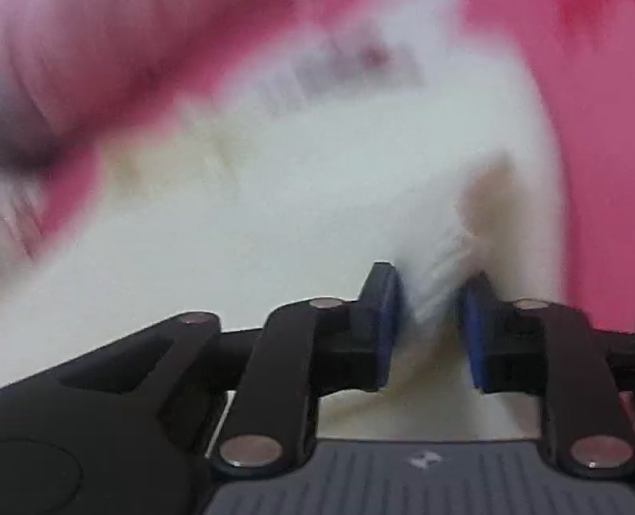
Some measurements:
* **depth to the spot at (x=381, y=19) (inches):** 14.5
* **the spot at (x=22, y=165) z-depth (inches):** 22.0
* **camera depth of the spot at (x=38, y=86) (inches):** 19.5
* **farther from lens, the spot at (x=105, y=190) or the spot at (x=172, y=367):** spot at (x=105, y=190)
